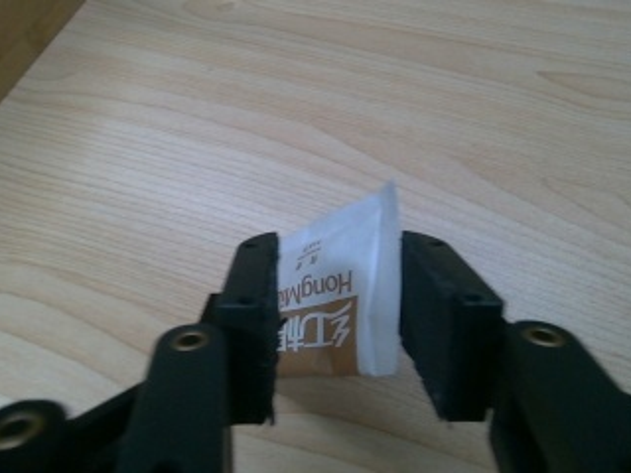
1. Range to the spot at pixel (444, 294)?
73 millimetres
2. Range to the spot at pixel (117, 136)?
190 millimetres
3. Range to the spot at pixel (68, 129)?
193 millimetres
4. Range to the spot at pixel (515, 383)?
63 millimetres
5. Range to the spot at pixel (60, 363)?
148 millimetres
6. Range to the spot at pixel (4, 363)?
149 millimetres
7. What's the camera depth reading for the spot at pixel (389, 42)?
203 millimetres
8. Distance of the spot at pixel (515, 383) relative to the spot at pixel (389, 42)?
181 millimetres
